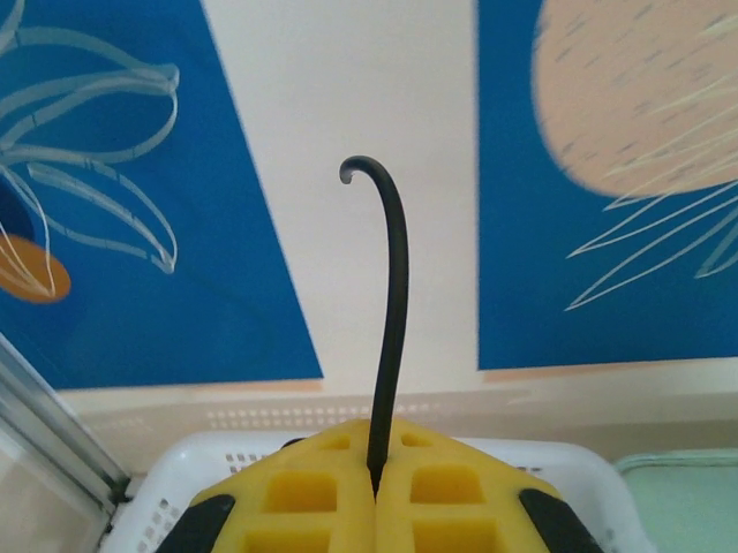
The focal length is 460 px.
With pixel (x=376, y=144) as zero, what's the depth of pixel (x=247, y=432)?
roughly 126 millimeters
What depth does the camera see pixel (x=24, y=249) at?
roughly 303 millimeters
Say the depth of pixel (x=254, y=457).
roughly 366 millimeters
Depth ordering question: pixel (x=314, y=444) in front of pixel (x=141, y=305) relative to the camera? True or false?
true
